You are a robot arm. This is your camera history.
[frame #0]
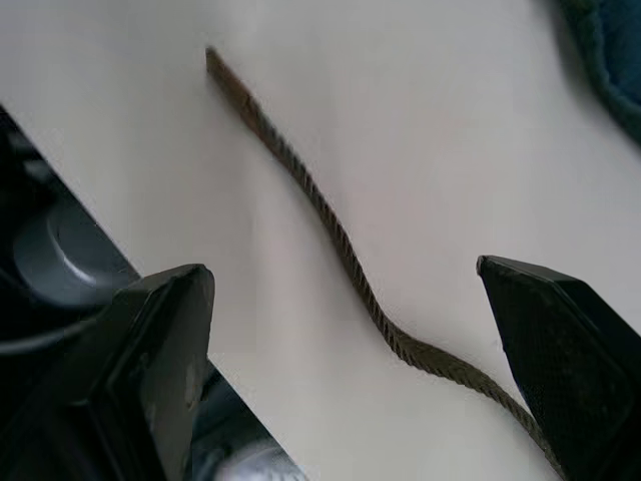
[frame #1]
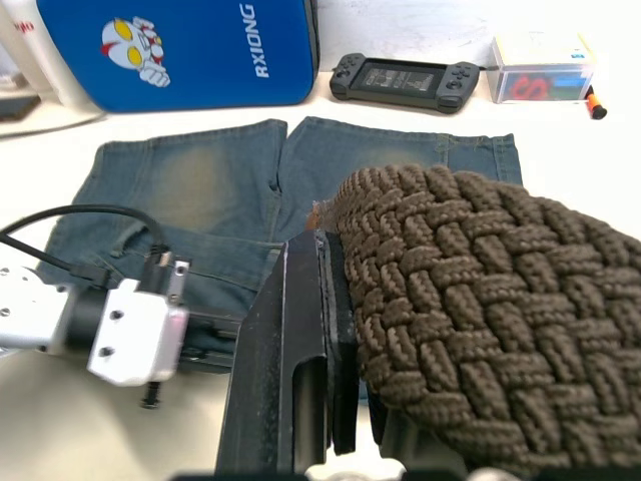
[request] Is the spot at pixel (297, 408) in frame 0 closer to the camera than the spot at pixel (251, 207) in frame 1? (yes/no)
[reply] yes
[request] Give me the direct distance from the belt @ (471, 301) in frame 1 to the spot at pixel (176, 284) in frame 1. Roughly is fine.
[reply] 9 inches
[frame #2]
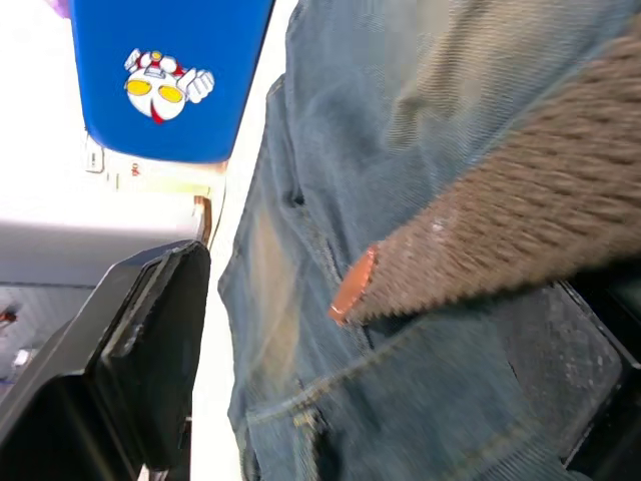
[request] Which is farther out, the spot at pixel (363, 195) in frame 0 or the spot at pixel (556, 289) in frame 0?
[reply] the spot at pixel (363, 195) in frame 0
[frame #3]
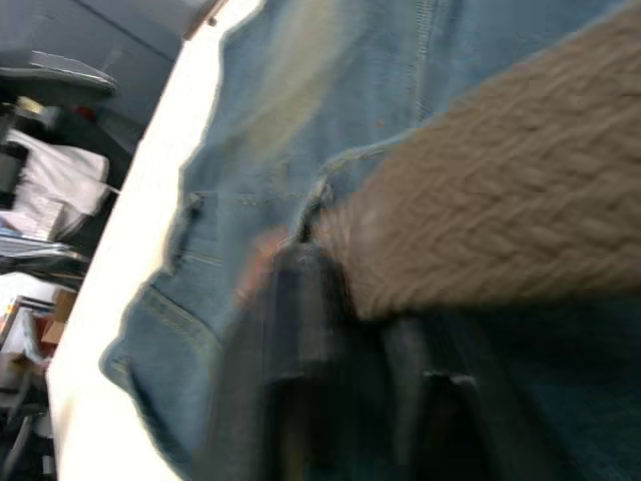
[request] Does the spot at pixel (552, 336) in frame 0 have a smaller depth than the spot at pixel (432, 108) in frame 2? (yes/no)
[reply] yes
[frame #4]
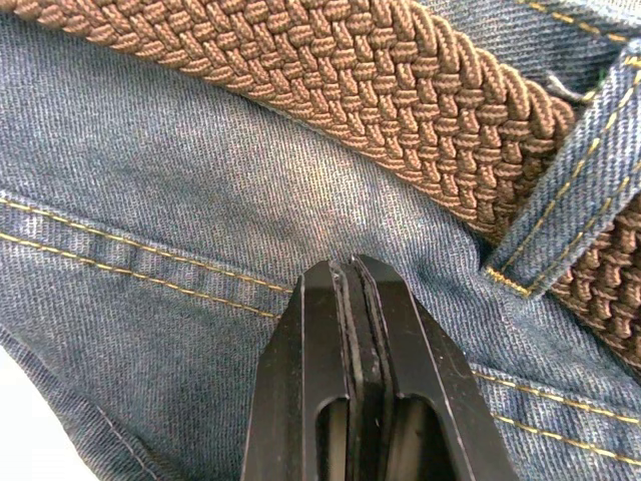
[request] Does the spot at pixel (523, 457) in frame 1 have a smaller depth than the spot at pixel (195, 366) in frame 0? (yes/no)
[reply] yes
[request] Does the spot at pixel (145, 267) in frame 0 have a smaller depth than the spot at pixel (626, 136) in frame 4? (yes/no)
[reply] no
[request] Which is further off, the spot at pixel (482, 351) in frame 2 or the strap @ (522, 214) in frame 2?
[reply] the spot at pixel (482, 351) in frame 2
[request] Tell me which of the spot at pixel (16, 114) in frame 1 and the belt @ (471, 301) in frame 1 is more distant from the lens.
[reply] the spot at pixel (16, 114) in frame 1
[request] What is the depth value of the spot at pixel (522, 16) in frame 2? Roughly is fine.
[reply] 4 inches
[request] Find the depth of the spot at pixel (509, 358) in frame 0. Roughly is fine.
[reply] 4 inches
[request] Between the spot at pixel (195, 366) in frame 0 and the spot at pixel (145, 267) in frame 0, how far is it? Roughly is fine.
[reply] 4 inches
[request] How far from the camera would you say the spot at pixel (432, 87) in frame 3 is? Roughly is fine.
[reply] 6 inches
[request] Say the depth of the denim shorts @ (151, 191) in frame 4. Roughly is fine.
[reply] 4 inches
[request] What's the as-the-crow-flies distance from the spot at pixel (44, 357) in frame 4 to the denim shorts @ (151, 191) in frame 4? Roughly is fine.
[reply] 2 inches
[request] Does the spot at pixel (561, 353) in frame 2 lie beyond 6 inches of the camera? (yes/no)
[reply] no
